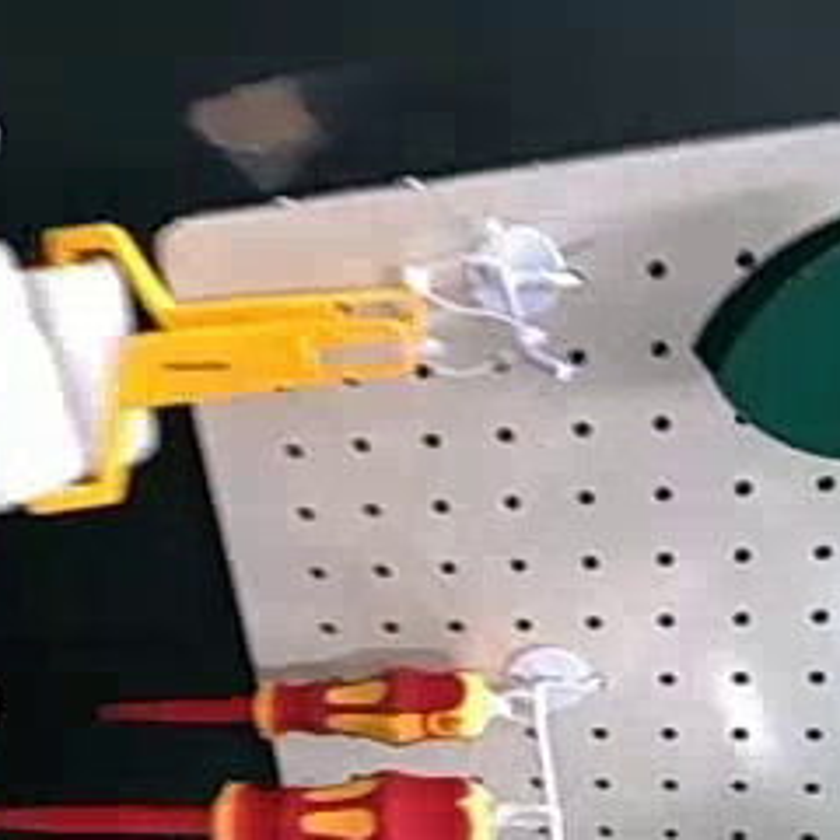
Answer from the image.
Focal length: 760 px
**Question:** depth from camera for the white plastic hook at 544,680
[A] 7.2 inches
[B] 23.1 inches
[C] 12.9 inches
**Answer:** C

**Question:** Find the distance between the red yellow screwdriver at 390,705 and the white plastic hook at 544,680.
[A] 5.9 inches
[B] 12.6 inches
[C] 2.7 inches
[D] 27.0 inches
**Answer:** C

